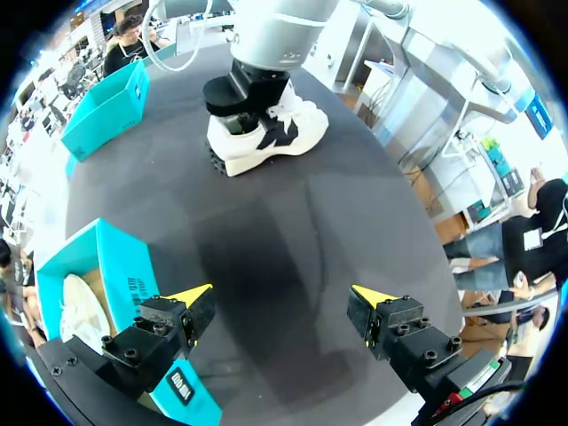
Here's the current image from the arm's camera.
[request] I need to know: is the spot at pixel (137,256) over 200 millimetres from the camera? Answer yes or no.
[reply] yes
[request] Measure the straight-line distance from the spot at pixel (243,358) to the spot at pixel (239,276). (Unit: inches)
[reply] about 5.9 inches
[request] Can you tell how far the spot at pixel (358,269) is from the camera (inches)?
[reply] about 13.0 inches
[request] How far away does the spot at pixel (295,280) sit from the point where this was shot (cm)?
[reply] about 31.1 centimetres
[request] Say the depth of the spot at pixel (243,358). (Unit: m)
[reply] about 0.249 metres
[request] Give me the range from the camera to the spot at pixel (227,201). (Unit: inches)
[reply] about 13.7 inches
